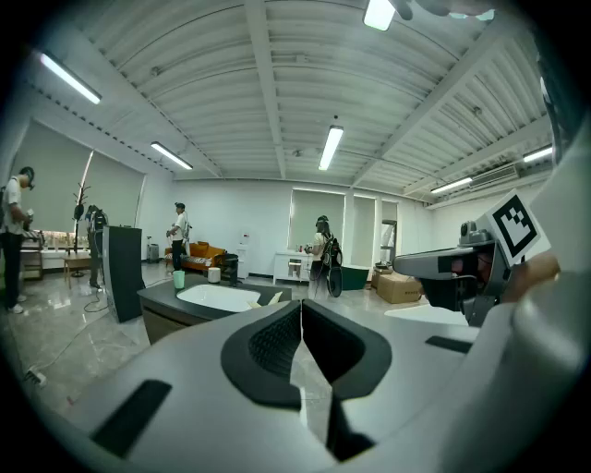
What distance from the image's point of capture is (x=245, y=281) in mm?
3150

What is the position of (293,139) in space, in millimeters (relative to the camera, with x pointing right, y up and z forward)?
(-95, 1735, 2281)

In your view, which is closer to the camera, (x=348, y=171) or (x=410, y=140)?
(x=410, y=140)

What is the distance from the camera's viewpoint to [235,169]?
3526 millimetres

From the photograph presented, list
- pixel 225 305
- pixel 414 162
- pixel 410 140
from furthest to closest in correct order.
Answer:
pixel 414 162, pixel 410 140, pixel 225 305

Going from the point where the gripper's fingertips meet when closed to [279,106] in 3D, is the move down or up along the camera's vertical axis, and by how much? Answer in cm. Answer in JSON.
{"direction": "up", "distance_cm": 183.2}

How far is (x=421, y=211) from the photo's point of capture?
3849mm

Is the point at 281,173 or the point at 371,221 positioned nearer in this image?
the point at 281,173

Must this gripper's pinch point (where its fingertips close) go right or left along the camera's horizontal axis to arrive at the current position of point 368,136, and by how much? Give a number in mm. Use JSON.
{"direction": "right", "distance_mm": 1184}

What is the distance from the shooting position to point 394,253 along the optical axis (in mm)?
4002

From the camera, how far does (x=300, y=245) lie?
12.426 feet

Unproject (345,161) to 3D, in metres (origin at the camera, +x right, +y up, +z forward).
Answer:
(1.065, 1.647, 2.846)

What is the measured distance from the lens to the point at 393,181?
10.969 feet

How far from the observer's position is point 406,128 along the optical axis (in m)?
1.422

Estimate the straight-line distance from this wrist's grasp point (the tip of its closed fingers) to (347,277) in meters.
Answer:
3.339

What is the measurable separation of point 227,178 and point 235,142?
1.627 metres

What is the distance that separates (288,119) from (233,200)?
2.695 meters

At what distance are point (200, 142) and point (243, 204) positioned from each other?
188.8 centimetres

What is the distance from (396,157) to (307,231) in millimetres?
2779

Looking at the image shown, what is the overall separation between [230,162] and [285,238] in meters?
2.478

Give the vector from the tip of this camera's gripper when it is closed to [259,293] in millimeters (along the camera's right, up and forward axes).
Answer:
(-246, -312, 701)

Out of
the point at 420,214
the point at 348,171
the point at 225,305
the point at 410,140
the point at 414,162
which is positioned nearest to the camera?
the point at 225,305

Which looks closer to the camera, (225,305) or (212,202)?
(225,305)

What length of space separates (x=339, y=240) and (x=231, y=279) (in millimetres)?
3406

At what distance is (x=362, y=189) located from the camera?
3.915 metres

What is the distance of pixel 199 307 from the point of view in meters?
0.516

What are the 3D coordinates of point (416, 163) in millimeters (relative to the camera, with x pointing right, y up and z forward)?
(2577, 1534, 2307)
